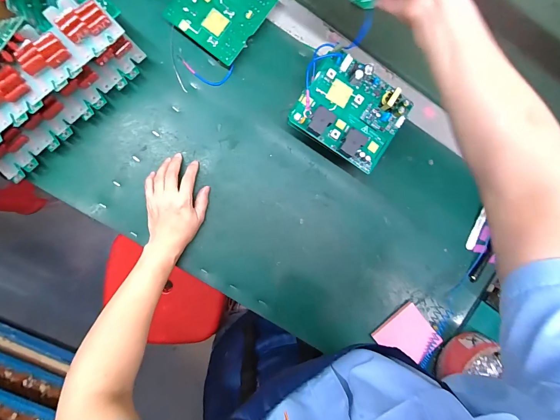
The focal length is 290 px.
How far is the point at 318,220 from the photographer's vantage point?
0.46 metres

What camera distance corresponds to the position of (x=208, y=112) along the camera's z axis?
0.43 metres

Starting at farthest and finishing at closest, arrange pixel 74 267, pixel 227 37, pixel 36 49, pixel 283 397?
1. pixel 74 267
2. pixel 227 37
3. pixel 36 49
4. pixel 283 397

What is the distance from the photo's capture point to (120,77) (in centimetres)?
39.4

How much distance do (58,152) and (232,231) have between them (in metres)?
0.27

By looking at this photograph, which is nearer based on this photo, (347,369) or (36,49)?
(347,369)

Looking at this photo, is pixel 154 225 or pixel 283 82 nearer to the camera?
pixel 154 225

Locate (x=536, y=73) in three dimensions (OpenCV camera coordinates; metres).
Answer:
(0.504, -0.267, 0.563)

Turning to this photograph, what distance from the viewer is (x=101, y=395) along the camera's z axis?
0.27 m

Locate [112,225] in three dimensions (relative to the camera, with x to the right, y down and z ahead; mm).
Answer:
(-242, 23, 416)

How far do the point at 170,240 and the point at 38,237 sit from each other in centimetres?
119.6

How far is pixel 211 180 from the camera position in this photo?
0.43m

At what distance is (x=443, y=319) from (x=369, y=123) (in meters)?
0.35

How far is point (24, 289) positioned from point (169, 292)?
35.62 inches

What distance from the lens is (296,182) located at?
1.481 ft

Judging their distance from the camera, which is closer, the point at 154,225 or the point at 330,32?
the point at 154,225

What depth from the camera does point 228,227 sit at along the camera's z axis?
0.45 meters

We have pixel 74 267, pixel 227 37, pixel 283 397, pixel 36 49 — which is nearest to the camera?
pixel 283 397

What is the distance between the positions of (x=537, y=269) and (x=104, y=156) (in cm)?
51.0

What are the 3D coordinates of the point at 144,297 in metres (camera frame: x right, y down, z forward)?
(-0.163, 0.105, 0.345)

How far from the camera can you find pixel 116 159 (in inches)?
16.41

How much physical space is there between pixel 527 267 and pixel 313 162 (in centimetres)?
29.3

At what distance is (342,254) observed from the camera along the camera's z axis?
0.46m
